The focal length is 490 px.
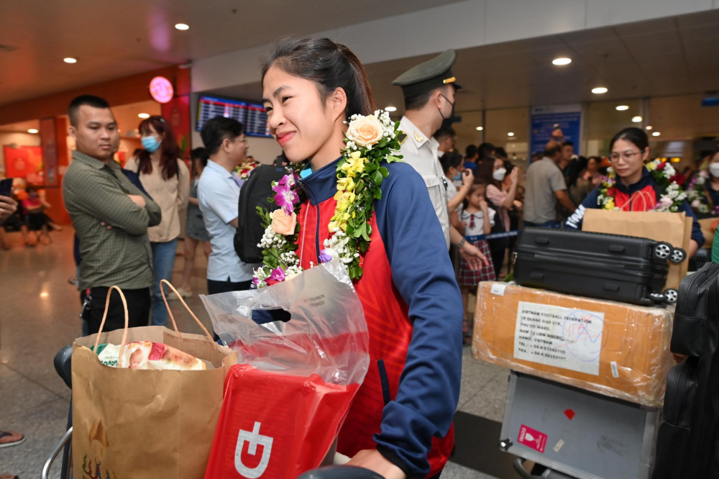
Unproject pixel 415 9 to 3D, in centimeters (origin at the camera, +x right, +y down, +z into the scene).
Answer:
(73, -300, 645)

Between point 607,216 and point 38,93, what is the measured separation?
15.0m

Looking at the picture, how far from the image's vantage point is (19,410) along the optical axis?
292cm

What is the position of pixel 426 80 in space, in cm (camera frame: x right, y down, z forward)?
(34, -80, 249)

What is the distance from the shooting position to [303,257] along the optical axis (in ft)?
4.02

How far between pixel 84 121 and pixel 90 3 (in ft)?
17.0

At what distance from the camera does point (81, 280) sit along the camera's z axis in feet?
7.55

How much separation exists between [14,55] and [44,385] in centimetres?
817

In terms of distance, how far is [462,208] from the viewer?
4.59m

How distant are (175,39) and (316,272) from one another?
321 inches

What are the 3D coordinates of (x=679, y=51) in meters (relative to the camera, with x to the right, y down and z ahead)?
(4.05, -2.38, 6.26)

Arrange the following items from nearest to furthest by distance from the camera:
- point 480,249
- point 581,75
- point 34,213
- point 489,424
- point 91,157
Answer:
point 91,157 → point 489,424 → point 480,249 → point 581,75 → point 34,213

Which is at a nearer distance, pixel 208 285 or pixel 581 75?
pixel 208 285

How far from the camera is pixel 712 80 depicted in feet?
25.8

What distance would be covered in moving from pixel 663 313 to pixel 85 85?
43.2 feet

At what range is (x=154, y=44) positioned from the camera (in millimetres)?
8102

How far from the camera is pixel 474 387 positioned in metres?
3.26

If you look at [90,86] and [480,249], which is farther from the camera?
[90,86]

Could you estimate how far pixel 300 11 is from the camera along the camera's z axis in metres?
6.49

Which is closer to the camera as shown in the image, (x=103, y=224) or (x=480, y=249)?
(x=103, y=224)

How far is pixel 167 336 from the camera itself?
1031mm

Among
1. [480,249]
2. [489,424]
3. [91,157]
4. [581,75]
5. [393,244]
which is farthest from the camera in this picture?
[581,75]

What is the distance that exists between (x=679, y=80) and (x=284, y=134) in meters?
8.91
